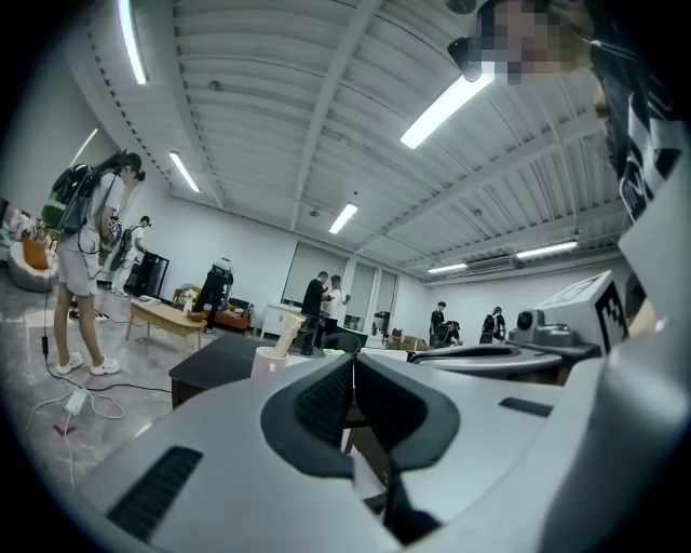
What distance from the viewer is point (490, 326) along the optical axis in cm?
263.3

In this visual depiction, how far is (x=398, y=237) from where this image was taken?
11.777 ft

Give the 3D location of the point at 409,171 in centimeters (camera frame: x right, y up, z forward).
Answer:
(79.9, 138.5, 188.1)

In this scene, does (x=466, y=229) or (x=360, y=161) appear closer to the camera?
(x=360, y=161)

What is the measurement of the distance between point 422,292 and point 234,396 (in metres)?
5.402

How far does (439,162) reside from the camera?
161.0cm

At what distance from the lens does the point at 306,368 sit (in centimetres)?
8.1

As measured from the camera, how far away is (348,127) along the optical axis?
1458 mm

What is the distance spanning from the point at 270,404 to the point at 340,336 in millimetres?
2470

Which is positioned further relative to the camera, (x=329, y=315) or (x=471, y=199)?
(x=329, y=315)

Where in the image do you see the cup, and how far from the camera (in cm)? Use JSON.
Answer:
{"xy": [271, 361], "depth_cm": 31.8}

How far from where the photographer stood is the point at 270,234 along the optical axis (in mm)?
3926

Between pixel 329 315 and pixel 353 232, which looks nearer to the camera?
pixel 329 315

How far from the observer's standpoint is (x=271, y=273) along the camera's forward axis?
151.53 inches

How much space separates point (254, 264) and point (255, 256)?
0.193 m

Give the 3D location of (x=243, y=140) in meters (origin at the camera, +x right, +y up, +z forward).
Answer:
(-1.493, 1.900, 1.669)

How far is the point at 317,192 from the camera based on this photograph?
8.791 feet

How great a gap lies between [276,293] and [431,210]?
3.740 metres
